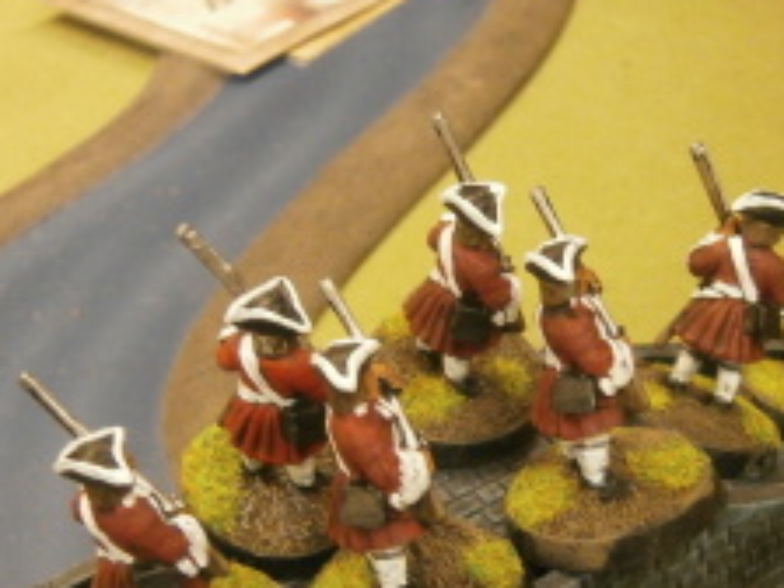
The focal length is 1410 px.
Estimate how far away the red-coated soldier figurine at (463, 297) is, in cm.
17.7
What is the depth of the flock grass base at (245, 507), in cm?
17.8
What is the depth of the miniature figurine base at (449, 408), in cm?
18.9
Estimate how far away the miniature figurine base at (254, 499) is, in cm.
17.8
